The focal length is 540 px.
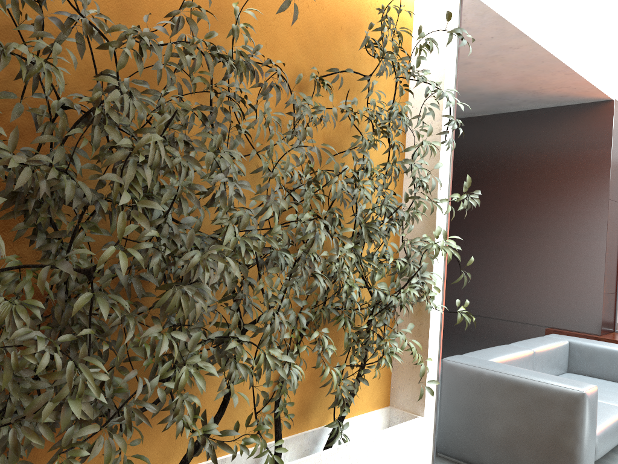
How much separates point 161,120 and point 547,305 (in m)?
5.31

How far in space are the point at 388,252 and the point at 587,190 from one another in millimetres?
3560

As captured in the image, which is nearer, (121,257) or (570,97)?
(121,257)

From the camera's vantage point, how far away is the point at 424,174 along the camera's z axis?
323 centimetres

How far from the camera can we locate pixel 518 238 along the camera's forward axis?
605 cm

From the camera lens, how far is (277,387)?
2.28 metres

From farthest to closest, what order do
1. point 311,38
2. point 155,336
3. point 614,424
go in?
1. point 614,424
2. point 311,38
3. point 155,336

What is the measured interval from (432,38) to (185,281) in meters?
2.05

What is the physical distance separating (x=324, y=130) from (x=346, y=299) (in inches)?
35.1

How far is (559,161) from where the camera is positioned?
5.78 metres

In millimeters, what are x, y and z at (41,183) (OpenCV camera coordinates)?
(-754, -135, 1508)

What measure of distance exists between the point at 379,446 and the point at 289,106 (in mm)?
1836

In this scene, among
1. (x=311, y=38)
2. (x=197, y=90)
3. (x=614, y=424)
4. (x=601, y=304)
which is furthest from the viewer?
(x=601, y=304)

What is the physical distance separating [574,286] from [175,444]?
15.6 feet

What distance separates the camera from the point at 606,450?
10.7 feet

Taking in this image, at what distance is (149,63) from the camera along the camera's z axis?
2.10 m

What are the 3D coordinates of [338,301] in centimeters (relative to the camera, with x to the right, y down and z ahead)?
(15, 34, 262)

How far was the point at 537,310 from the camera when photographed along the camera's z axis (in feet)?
19.2

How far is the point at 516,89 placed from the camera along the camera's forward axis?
531 cm

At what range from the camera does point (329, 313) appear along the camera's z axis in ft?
9.14

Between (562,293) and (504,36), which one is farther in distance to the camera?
(562,293)

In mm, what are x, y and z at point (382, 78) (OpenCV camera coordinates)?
(431, -900, 3149)

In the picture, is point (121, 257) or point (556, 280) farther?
point (556, 280)
